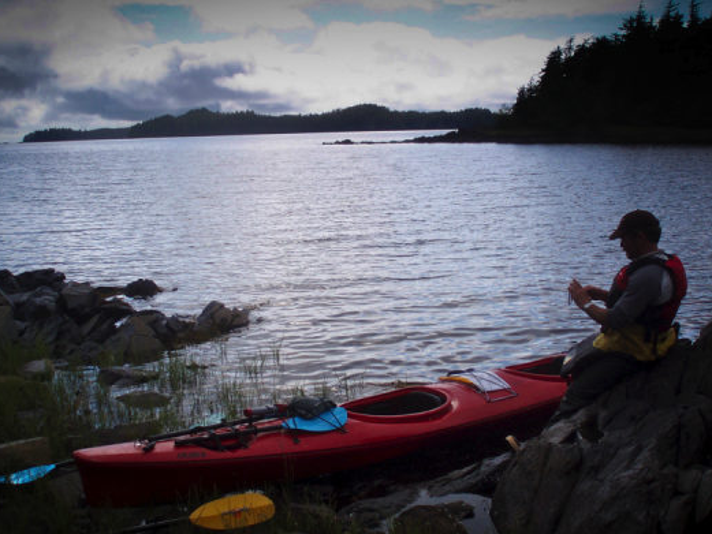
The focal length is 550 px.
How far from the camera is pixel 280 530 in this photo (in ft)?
12.3

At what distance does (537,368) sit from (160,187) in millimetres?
40643

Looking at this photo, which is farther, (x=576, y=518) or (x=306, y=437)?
(x=306, y=437)

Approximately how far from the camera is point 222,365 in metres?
8.42

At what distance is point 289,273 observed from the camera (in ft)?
49.3

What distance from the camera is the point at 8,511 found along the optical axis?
3.78 metres

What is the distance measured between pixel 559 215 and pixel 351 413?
66.2ft

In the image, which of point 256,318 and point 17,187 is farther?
point 17,187

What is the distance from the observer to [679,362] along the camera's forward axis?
14.3 ft

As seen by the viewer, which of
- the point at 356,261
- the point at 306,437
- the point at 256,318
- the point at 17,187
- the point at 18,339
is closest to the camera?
the point at 306,437

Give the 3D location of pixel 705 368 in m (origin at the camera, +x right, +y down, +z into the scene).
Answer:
(2.68, 0.77, 4.17)

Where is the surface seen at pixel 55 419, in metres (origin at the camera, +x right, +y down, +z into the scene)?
(-2.97, 1.51, 5.40)

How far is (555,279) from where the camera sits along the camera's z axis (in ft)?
43.2

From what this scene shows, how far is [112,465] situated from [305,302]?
7.88 m

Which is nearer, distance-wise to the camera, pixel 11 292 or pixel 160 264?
pixel 11 292

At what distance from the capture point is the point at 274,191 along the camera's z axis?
40008 mm

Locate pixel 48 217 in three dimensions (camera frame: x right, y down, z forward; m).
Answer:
(-15.12, -2.41, 26.98)

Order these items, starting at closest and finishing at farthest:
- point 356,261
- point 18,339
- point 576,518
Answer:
point 576,518 < point 18,339 < point 356,261

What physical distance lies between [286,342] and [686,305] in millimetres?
7767

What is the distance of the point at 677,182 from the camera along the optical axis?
31050mm

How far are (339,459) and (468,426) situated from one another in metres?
1.41

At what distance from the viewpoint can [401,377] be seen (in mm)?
7879

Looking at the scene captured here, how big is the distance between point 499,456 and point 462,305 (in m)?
6.35
